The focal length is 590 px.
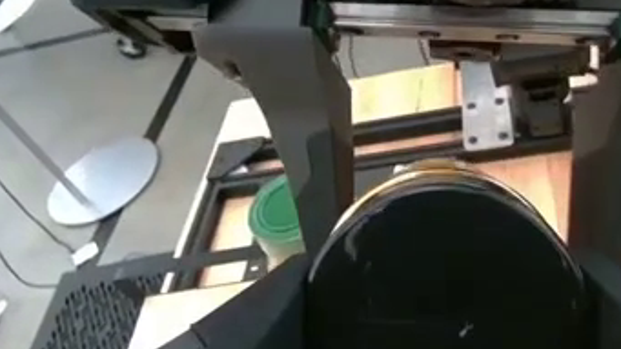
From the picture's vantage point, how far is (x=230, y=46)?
13.6 cm

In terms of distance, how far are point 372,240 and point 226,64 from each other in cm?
7.3

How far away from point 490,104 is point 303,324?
22.43 inches

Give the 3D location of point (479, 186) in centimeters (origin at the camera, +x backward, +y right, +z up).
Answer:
(-8.5, 2.5, -0.2)

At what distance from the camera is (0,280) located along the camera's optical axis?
1.938 m

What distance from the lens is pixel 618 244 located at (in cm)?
12.9

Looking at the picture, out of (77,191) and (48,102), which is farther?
(48,102)

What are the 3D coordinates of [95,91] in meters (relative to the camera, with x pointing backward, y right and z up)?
(-2.630, -0.894, 0.349)

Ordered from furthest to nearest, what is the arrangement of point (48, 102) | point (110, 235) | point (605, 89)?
point (48, 102) → point (110, 235) → point (605, 89)

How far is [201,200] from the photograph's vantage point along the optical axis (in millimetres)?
683

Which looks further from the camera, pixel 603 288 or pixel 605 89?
pixel 605 89

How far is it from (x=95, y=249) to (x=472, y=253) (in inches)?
76.36

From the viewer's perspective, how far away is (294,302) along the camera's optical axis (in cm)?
8.5

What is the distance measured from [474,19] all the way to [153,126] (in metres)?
2.234

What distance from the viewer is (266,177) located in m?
0.664

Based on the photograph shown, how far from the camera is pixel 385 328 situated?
0.086 meters

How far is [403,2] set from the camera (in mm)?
147

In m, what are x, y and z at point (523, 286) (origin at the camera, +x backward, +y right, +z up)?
(-0.082, 0.031, -0.016)

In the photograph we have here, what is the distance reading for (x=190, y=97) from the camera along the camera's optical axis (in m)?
2.341

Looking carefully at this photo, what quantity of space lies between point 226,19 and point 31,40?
346.9 cm

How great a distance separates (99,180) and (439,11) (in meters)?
2.112

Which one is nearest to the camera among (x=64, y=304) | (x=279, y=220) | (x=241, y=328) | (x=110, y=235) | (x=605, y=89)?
(x=241, y=328)
